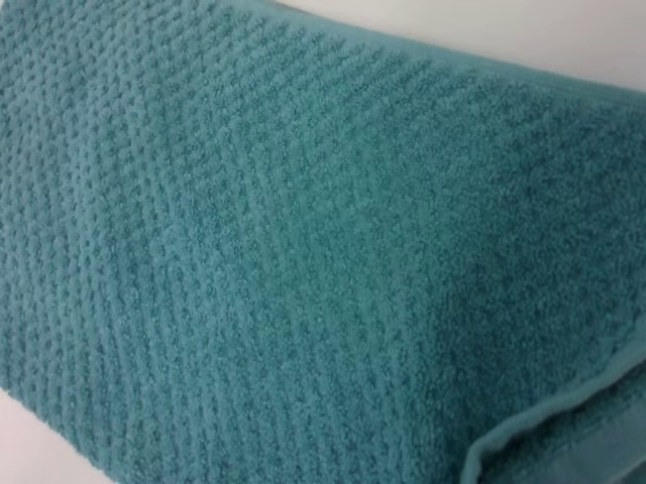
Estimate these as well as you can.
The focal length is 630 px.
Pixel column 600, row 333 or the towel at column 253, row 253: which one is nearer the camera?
pixel column 600, row 333
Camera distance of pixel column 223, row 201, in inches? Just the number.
8.9
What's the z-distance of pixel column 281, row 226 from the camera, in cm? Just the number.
21.9
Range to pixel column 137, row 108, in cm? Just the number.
24.5
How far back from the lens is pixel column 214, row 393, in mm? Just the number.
220
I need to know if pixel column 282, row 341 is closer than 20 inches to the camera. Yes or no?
yes
